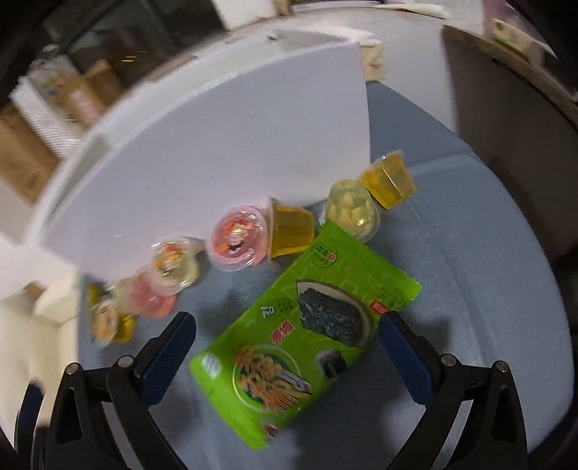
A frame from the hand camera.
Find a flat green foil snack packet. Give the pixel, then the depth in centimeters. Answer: (306,335), 12.4cm
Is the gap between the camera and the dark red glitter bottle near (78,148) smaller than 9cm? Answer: I don't see any dark red glitter bottle in this image.
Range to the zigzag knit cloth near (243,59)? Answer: I'd need a view that shows the zigzag knit cloth, and this one doesn't.
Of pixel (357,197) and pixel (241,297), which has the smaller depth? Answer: Pixel (357,197).
